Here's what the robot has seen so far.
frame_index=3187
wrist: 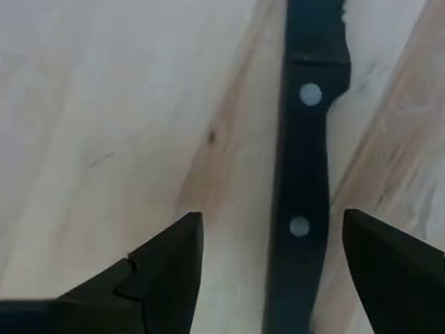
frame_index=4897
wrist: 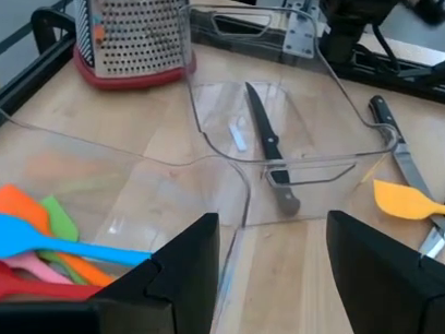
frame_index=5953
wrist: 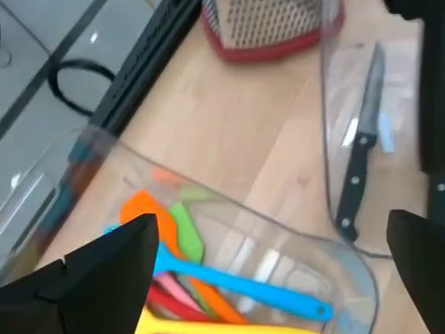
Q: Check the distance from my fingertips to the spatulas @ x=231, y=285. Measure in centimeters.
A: 20.0 cm
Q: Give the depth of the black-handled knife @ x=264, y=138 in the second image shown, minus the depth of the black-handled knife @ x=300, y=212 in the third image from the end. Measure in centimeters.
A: 30.3 cm
